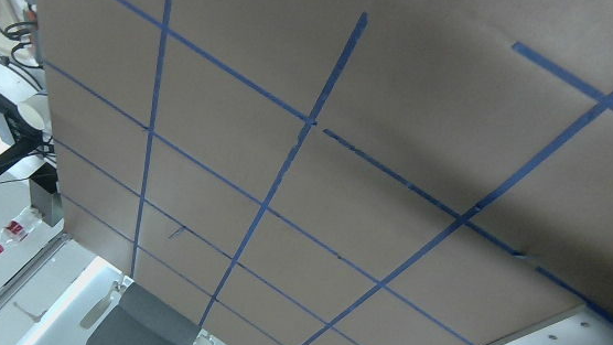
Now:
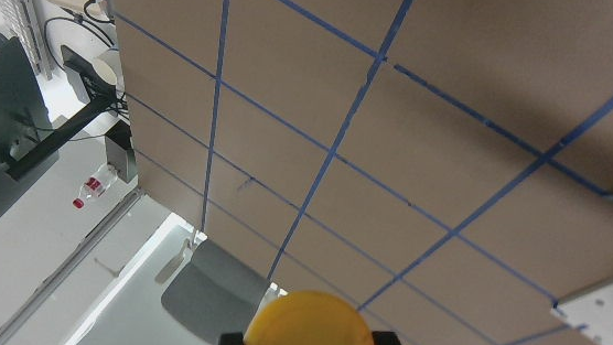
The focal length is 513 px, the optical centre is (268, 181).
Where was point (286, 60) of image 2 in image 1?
[219, 117]
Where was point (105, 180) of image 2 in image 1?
[28, 224]
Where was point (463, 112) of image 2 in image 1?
[388, 176]
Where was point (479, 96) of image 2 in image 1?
[402, 162]
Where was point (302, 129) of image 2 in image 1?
[235, 183]
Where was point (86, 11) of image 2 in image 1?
[13, 55]
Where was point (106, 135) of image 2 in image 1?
[31, 177]
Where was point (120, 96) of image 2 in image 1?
[47, 139]
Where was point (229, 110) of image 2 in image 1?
[162, 161]
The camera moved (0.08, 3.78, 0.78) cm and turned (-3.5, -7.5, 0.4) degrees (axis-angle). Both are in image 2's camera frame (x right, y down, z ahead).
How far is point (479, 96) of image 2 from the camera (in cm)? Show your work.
Match in image 1: (402, 162)
Lens distortion: small
With the camera's turn undone = (402, 162) rotated by (3.5, 7.5, -0.4) degrees = (477, 128)
Shift in y = 128 - 96 = 32 px
Pixels from centre = 128 - 181 = -53 px
Depth = (focal length * move down - pixels from centre * move ahead) / shift = (513 * 3.78 - (-53) * 0.78) / 32 = (1939.14 - (-41.34)) / 32 = 1980.48 / 32 = 61.9 cm
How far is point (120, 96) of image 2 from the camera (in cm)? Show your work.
Match in image 1: (47, 139)
Lens distortion: small
With the camera's turn undone = (47, 139) rotated by (3.5, 7.5, -0.4) degrees = (121, 111)
Shift in y = 111 - 96 = 15 px
Pixels from centre = 111 - 181 = -70 px
Depth = (focal length * move down - pixels from centre * move ahead) / shift = (513 * 3.78 - (-70) * 0.78) / 15 = (1939.14 - (-54.6)) / 15 = 1993.74 / 15 = 132.9 cm
